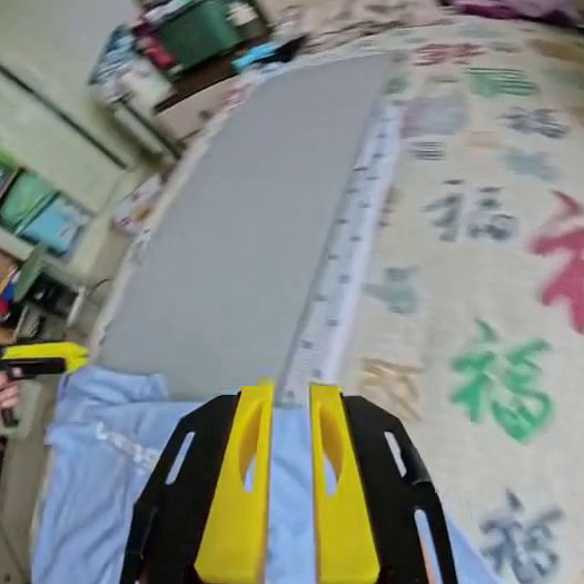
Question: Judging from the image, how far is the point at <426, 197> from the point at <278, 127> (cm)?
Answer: 43.0cm.

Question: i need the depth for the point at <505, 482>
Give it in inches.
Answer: 7.9in.

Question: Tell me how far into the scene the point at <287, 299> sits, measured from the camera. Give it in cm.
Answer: 41.3cm.

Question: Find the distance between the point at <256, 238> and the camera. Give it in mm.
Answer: 508mm.

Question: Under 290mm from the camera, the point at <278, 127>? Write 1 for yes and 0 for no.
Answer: 0

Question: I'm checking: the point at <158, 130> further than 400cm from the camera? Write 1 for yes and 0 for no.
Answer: 0

